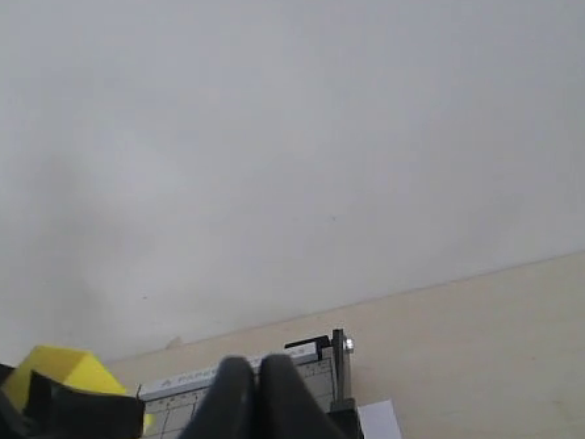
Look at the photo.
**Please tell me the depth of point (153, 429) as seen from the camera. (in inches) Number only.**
20.6

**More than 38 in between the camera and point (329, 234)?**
No

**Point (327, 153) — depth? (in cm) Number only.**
63.7

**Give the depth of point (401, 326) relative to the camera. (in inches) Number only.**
24.9

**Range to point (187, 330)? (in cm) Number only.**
72.0

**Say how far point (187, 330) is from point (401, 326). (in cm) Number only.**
24.1

